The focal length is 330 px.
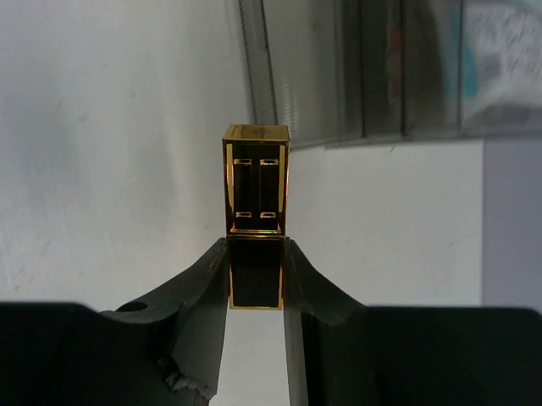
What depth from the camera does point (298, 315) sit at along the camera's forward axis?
0.217 feet

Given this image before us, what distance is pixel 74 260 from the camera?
0.909ft

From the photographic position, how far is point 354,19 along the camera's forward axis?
0.994 ft

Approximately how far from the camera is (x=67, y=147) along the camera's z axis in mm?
265

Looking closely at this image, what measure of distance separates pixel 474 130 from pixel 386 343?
0.25 m

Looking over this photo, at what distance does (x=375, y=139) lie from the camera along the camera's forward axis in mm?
296

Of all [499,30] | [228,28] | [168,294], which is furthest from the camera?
[228,28]

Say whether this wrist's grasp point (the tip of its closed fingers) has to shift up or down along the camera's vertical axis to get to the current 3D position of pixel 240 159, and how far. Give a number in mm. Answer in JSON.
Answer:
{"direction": "up", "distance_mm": 34}

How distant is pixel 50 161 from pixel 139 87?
0.09 meters

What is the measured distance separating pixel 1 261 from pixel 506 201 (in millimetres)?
563

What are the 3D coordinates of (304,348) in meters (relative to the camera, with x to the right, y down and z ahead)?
(0.005, 0.022, 0.051)

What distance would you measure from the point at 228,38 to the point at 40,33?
15.0cm

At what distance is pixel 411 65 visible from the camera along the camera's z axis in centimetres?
24.8

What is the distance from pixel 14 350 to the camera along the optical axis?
0.03m

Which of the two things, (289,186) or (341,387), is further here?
(289,186)

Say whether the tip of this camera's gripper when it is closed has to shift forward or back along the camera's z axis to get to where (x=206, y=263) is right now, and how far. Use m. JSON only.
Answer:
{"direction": "back", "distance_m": 0.040}

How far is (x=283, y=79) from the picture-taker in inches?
13.27

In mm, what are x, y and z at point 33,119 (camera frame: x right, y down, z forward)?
(-184, -69, 254)

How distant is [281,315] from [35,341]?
0.36 meters

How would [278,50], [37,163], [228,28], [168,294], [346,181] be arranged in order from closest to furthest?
[168,294] < [37,163] < [228,28] < [278,50] < [346,181]

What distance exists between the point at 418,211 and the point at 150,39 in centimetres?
37.2

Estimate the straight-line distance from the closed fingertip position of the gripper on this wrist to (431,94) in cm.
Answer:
17.9

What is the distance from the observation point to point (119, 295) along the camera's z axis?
0.970 ft

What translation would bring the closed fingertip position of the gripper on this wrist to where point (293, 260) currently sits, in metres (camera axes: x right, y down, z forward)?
(0.014, 0.001, -0.037)

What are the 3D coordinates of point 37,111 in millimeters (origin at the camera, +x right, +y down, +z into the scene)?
(-181, -75, 254)

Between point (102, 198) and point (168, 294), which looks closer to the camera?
point (168, 294)
